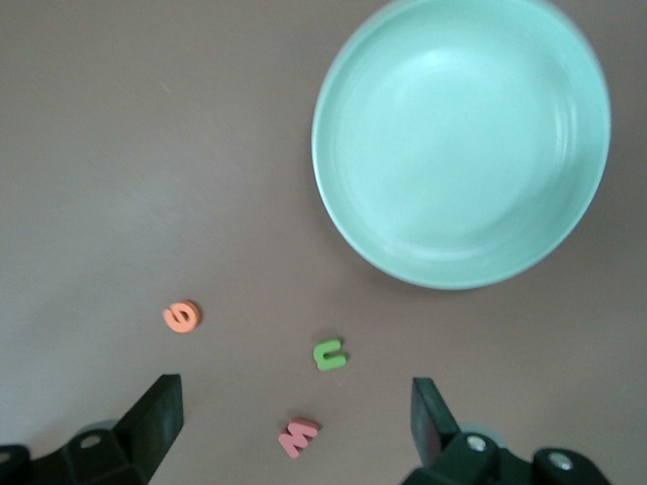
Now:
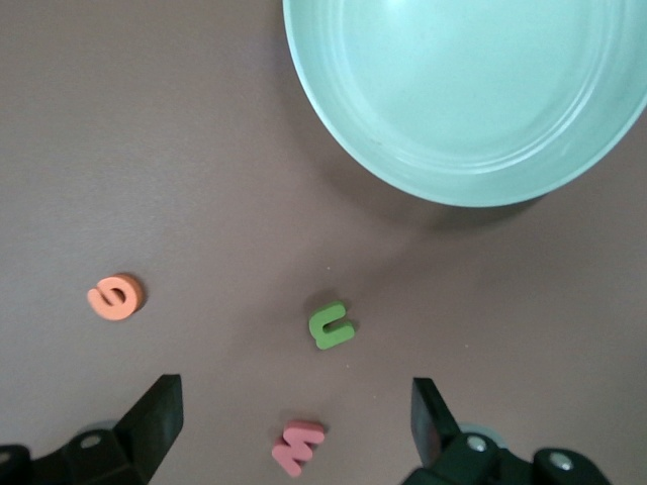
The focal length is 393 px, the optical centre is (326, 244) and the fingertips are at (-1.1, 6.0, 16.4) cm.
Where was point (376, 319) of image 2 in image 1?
[364, 353]
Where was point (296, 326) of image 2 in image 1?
[304, 352]
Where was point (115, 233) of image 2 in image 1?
[186, 274]
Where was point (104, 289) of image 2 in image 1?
[175, 310]
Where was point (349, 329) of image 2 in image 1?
[342, 358]
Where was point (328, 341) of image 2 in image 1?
[326, 365]
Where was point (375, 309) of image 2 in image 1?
[363, 346]
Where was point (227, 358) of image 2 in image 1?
[253, 368]
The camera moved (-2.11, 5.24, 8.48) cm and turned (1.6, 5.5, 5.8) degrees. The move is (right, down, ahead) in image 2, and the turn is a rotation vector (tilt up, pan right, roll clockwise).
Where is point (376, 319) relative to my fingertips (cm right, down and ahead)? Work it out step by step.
Match in image 1: (364, 353)
Lens distortion: small
Corrected for the turn = (364, 353) rotated by (-1.6, -5.5, -5.8) degrees = (338, 362)
Disparity in y = 362 - 319 = 43 px
Pixels from centre = 362 - 244 = 118 px
Depth = (focal length × move down - pixels from centre × move ahead) / disparity = (393 × 5.24 - 118 × 8.48) / 43 = (2059.32 - 1000.64) / 43 = 1058.68 / 43 = 24.6 cm
Right of the camera = (x - centre x) × depth / focal length = (376 - 326) × 24.6 / 393 = 3.1 cm
Down from the camera = (y - centre y) × depth / focal length = (319 - 244) × 24.6 / 393 = 4.7 cm
From the fingertips = (right, down, depth) - fingertips = (3.1, 4.7, 24.6) - (-1.1, 6.0, 16.4) = (4.2, -1.3, 8.2) cm
Would closing now pinch that exact spot? no
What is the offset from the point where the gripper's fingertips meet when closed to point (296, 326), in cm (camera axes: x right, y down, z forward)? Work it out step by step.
Match in image 1: (304, 352)
Lens distortion: small
Corrected for the turn = (304, 352) rotated by (-1.6, -5.5, -5.8) degrees = (277, 369)
Disparity in y = 369 - 326 = 43 px
Pixels from centre = 369 - 244 = 125 px
Depth = (focal length × move down - pixels from centre × move ahead) / disparity = (393 × 5.24 - 125 × 8.48) / 43 = (2059.32 - 1060) / 43 = 999.32 / 43 = 23.2 cm
Right of the camera = (x - centre x) × depth / focal length = (296 - 326) × 23.2 / 393 = -1.8 cm
Down from the camera = (y - centre y) × depth / focal length = (326 - 244) × 23.2 / 393 = 4.8 cm
From the fingertips = (right, down, depth) - fingertips = (-1.8, 4.8, 23.2) - (-1.1, 6.0, 16.4) = (-0.7, -1.2, 6.8) cm
Would closing now pinch that exact spot? no
